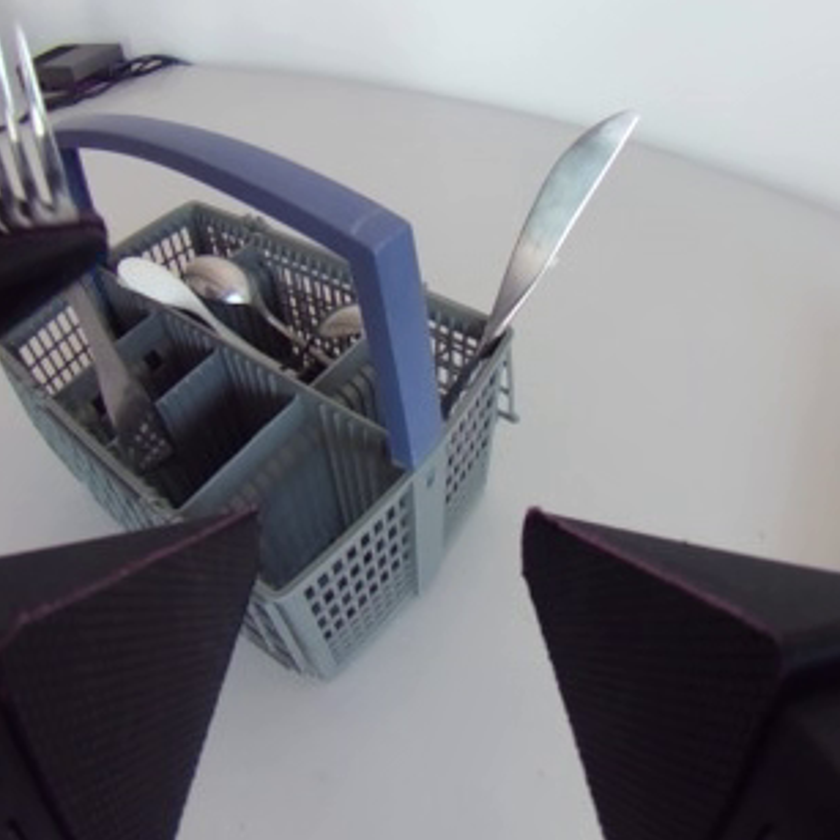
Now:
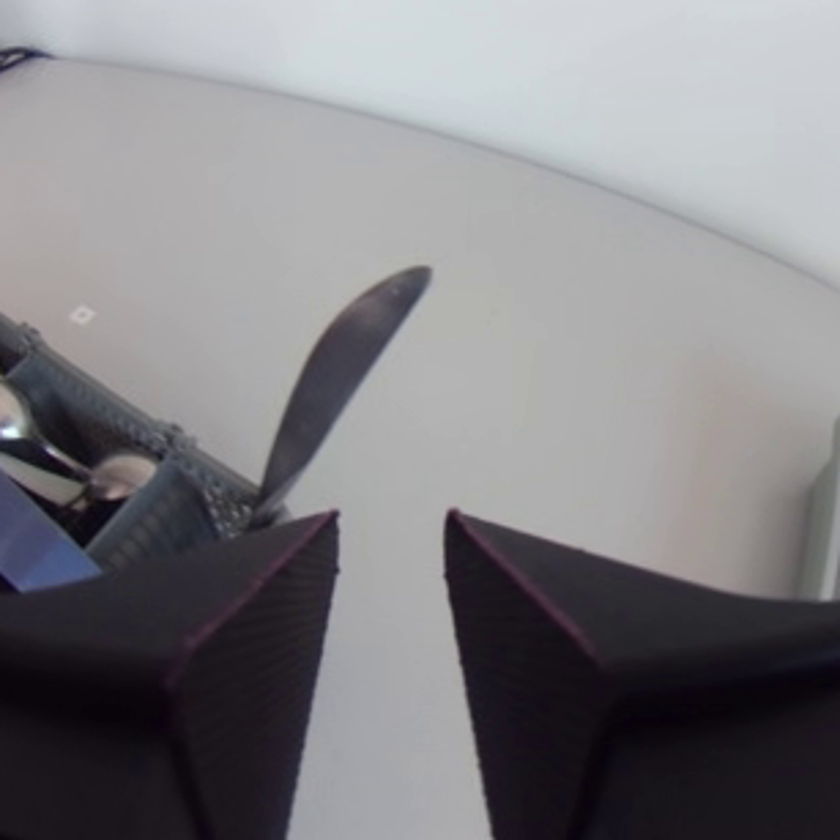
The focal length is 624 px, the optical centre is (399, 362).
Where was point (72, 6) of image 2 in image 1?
[212, 15]
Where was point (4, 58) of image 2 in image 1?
[142, 64]
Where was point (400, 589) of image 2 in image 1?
[572, 471]
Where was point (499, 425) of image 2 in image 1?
[647, 345]
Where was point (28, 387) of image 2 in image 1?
[250, 265]
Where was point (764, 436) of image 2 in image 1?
out of view
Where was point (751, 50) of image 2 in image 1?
[834, 37]
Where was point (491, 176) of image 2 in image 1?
[618, 158]
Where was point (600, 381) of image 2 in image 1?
[730, 315]
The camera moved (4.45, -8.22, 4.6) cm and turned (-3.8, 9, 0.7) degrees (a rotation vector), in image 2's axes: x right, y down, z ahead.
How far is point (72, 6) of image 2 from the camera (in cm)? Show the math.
Same point in image 1: (212, 15)
Lens distortion: too large to triangulate
Estimated depth ≈ 70.1 cm
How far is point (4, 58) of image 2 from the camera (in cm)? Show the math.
Same point in image 1: (142, 64)
Lens distortion: too large to triangulate
Estimated depth ≈ 76.6 cm
